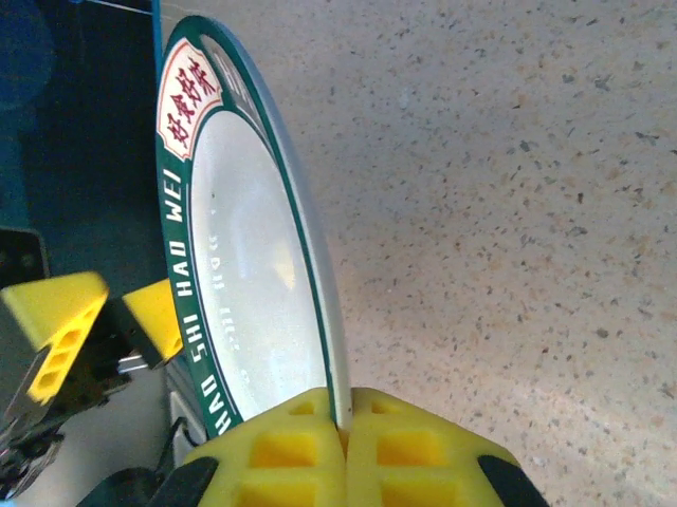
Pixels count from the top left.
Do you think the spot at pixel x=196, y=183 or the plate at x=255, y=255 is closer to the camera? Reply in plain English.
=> The plate at x=255, y=255 is the nearer one.
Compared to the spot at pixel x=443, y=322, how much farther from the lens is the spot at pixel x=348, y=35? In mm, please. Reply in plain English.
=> Approximately 37 millimeters.
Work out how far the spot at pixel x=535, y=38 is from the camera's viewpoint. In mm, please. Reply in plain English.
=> About 152 millimeters.
